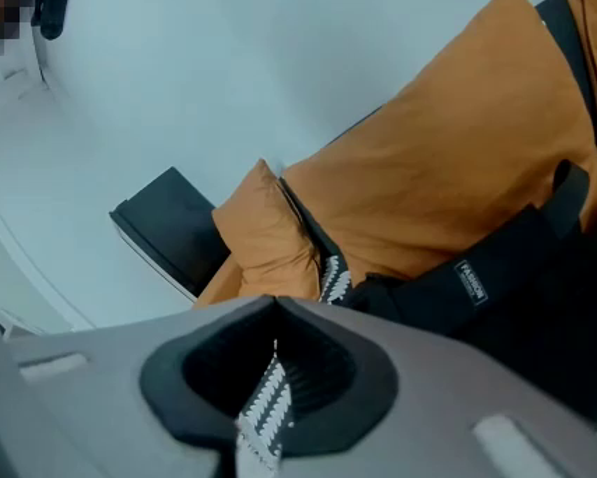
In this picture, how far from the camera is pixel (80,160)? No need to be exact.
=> 1084 mm
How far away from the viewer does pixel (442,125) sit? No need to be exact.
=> 211 mm
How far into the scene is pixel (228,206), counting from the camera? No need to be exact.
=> 721 mm
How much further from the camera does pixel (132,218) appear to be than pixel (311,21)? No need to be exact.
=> 489 mm
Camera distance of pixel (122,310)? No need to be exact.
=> 1263 mm
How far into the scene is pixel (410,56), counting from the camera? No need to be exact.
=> 283 mm
